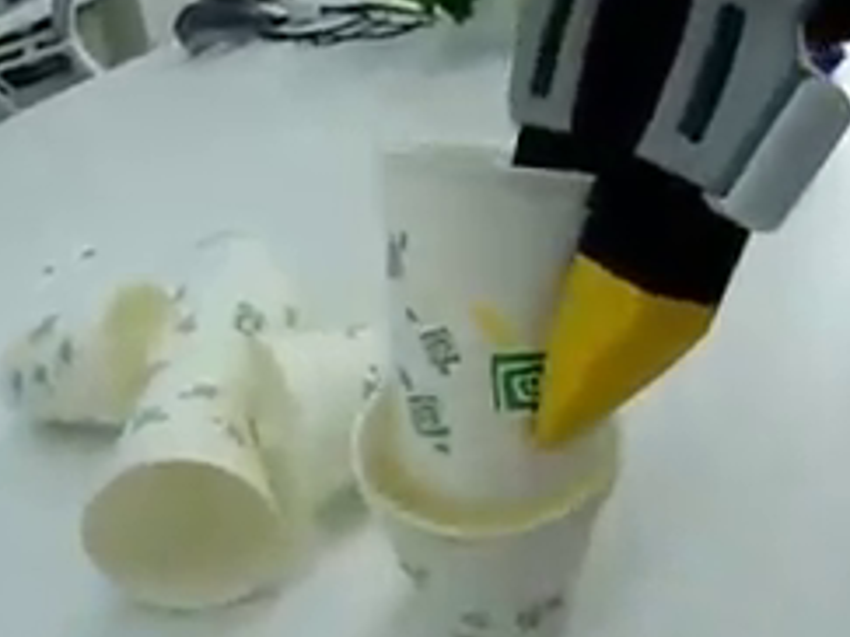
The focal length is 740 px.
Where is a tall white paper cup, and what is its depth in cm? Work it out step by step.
Location: (327, 376)
Edge pixels: (319, 335), (326, 506)
Size in pixels = √((326 - 319)² + (506 - 335)²) = 171 px
Physical size ≈ 6.6 cm
Distance = focal length · physical size / size in pixels = 740 · 6.6 / 171 = 28.6 cm
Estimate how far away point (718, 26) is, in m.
0.11
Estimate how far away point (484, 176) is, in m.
0.14
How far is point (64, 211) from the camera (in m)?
0.60
